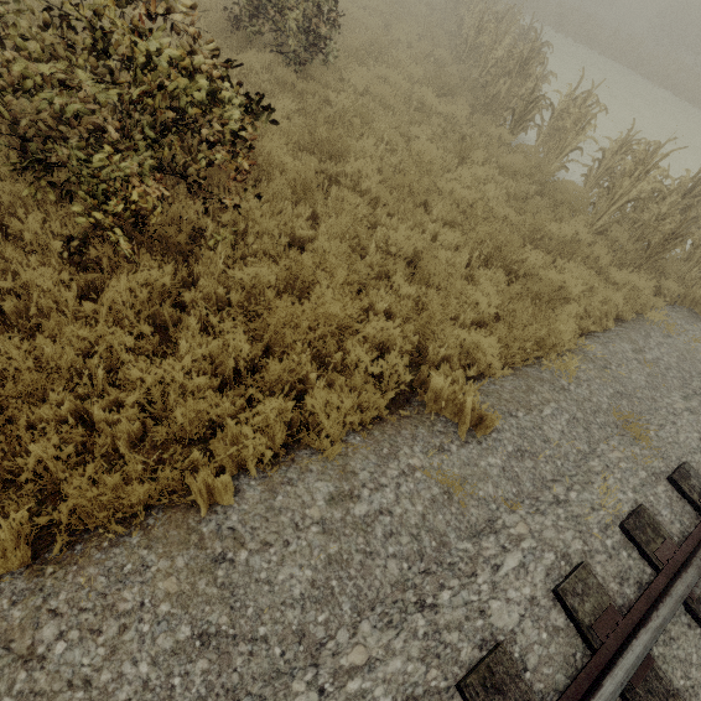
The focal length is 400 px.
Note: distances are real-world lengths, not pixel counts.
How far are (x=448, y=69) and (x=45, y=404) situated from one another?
44.9 feet

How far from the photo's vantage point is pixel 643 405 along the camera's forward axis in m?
4.89

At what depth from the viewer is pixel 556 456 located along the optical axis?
381 cm

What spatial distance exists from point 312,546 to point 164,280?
2.69 metres

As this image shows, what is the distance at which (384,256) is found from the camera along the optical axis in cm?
558

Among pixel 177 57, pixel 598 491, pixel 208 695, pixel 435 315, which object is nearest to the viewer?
pixel 208 695

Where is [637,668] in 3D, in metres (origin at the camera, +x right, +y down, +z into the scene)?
(1.79, 1.99, 2.50)

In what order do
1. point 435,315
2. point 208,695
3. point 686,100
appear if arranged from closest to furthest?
point 208,695, point 435,315, point 686,100

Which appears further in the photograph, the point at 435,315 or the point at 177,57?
the point at 435,315

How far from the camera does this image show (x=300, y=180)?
18.3ft

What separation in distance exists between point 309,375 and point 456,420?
1.47 metres

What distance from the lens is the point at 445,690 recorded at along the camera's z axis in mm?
2273

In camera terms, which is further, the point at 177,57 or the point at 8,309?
the point at 8,309

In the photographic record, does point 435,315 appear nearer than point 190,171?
No

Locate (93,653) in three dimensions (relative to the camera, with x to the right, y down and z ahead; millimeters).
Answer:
(-1343, 1582, 1972)

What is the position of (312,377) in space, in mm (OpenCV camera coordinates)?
(-363, 256, 3731)

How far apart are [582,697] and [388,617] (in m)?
1.24

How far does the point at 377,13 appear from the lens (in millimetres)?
13398

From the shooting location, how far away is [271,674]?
2164 mm

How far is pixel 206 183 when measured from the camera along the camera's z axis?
16.4ft

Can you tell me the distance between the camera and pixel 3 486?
8.86ft

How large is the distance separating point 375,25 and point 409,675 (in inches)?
638

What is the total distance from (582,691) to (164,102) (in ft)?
16.8
